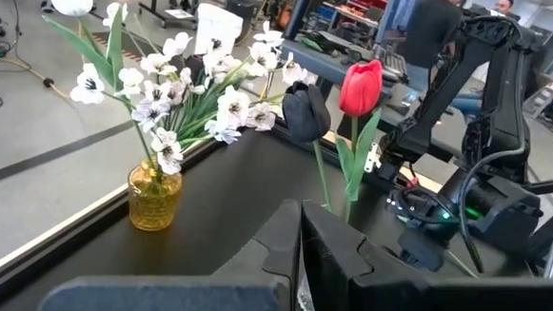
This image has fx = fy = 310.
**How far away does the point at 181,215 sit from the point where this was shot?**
That's 480 mm.

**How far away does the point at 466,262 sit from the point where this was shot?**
That's 613 mm.

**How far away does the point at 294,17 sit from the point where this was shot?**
That's 1107 mm.

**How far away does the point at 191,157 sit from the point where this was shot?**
That's 599 mm.

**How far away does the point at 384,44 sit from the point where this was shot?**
That's 1073 mm.

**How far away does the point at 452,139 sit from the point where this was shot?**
That's 1050 mm.

